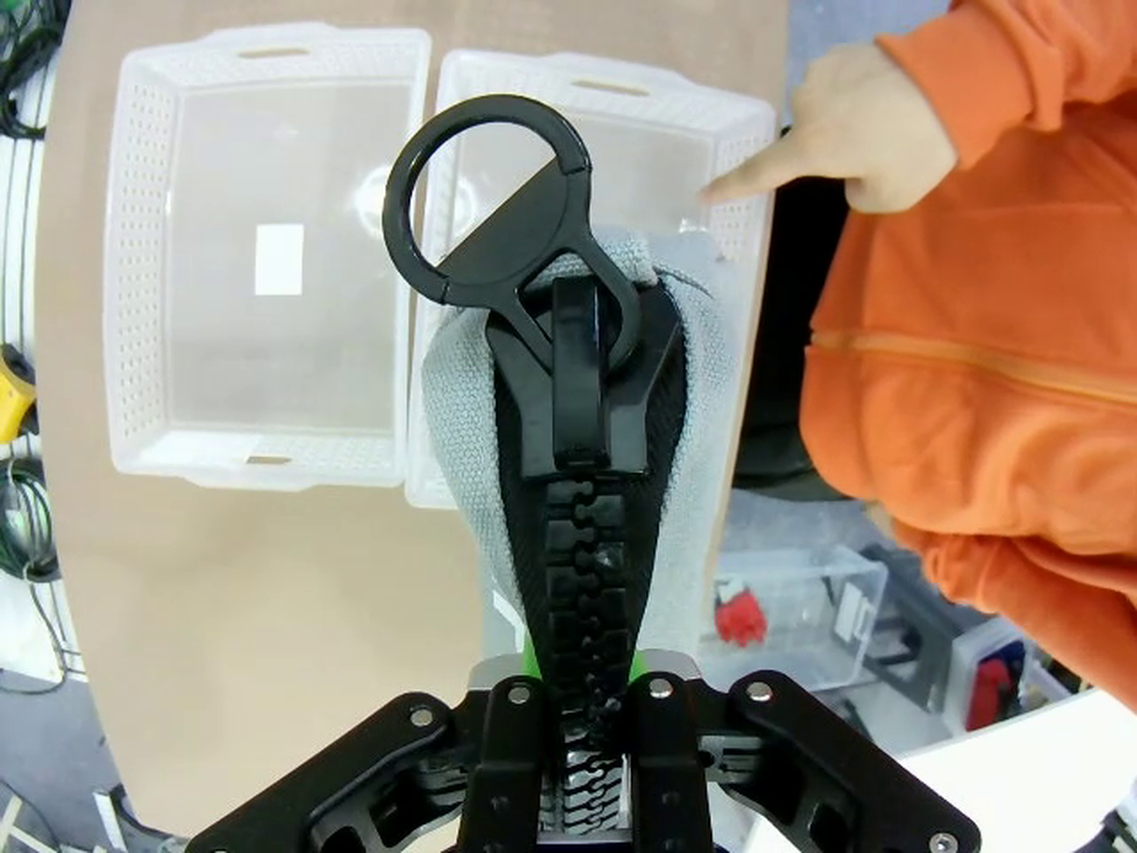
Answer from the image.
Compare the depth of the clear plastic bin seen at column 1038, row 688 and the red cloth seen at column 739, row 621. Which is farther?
the red cloth

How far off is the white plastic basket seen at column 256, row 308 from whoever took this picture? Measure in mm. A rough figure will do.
426 mm

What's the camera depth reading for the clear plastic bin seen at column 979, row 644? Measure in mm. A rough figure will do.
1227 mm

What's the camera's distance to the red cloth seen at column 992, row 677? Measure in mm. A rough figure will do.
1176 mm

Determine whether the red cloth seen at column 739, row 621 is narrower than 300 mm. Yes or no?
yes

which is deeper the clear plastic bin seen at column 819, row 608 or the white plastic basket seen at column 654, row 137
the clear plastic bin

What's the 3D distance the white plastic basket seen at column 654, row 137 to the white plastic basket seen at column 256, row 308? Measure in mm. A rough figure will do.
315 mm

